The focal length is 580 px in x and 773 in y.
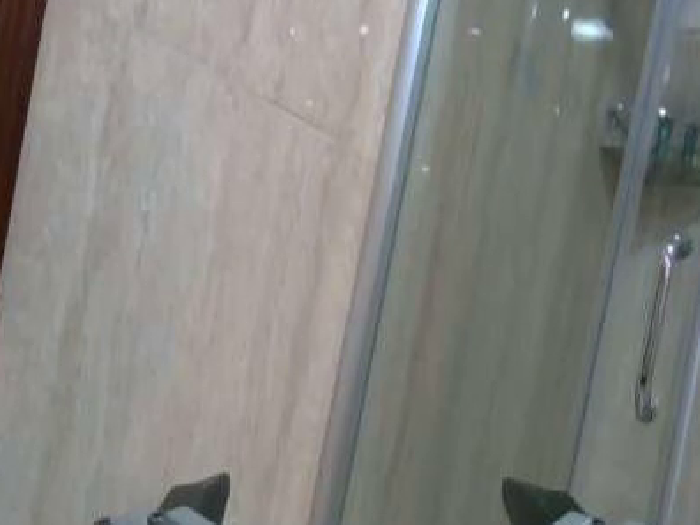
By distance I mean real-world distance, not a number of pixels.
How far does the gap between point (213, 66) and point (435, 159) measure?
0.34 metres

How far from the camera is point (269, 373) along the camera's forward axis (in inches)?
32.39

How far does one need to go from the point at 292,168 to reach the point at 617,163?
413mm

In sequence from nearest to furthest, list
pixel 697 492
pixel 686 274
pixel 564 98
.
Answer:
1. pixel 686 274
2. pixel 564 98
3. pixel 697 492

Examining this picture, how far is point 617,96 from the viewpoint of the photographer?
67.6cm

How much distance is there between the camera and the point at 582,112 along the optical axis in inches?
27.91

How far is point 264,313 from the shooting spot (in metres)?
0.81

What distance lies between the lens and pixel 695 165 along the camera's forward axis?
0.62 metres

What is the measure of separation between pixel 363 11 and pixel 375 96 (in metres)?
0.09

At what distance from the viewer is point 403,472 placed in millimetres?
802

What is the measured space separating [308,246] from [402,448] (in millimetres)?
256

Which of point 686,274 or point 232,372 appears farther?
point 232,372

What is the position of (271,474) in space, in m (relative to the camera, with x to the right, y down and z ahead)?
(-0.116, 0.236, 0.843)

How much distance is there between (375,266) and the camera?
88.8 cm

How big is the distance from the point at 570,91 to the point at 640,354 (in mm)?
263

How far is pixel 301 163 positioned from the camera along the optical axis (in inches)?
32.41

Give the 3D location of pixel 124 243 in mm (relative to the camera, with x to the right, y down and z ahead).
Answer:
(-265, -17, 676)

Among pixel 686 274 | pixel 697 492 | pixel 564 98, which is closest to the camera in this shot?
pixel 686 274

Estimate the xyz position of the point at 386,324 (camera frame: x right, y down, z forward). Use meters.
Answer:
(0.055, 0.071, 0.872)

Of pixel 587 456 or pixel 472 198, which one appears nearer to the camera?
pixel 587 456

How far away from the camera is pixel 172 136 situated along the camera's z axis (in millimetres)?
701

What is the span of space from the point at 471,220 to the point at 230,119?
338 millimetres

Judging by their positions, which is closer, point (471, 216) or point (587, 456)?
point (587, 456)
